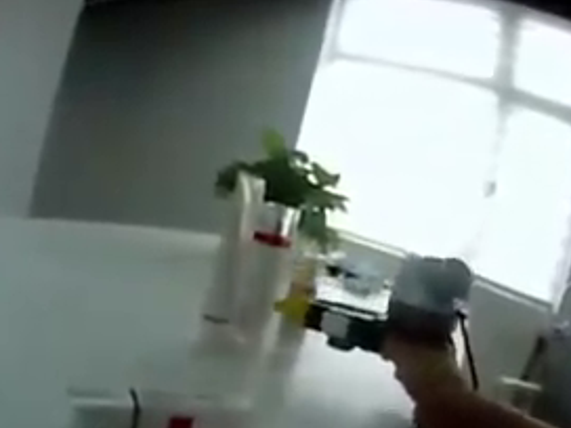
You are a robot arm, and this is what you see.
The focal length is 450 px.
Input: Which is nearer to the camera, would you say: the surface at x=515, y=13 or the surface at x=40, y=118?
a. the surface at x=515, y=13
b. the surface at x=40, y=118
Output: a
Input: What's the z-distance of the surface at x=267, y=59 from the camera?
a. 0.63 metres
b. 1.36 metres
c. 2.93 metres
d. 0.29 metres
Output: c
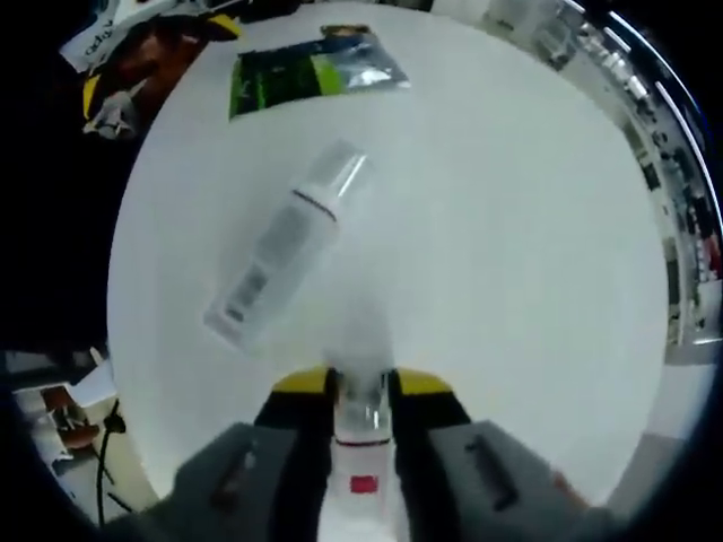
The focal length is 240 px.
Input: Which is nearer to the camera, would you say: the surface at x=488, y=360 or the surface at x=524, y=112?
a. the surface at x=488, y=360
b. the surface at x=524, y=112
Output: a
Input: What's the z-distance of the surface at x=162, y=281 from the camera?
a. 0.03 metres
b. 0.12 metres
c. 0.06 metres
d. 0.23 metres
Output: b
